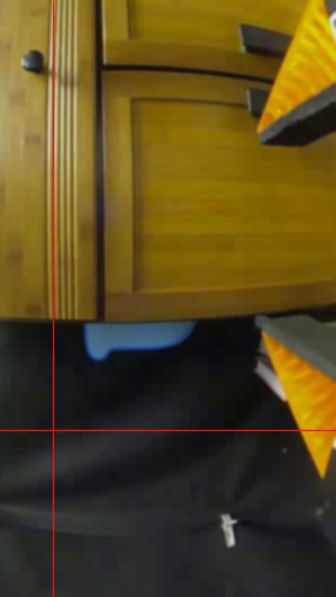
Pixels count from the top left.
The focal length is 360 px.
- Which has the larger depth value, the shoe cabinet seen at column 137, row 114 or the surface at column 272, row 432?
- That's the surface at column 272, row 432.
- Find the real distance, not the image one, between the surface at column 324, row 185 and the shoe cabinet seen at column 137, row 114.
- About 29.7 centimetres apart.
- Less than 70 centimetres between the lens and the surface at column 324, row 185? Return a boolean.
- true
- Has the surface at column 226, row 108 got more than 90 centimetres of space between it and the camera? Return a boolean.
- false
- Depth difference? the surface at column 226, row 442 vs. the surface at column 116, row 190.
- It's 53.6 centimetres deeper.
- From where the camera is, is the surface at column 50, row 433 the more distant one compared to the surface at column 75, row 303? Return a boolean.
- true
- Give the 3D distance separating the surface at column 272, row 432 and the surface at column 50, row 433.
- Approximately 67.2 centimetres.
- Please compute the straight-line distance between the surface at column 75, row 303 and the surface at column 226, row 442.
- Looks like 71.6 centimetres.
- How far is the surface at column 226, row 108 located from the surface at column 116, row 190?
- Best guess: 18.1 centimetres.
